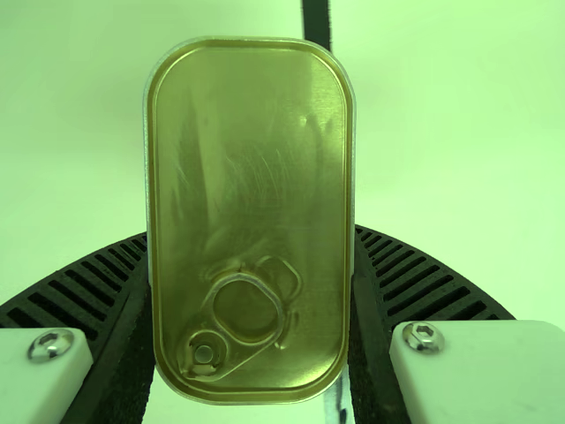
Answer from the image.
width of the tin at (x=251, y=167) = 53 millimetres
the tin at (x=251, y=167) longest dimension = 94 millimetres
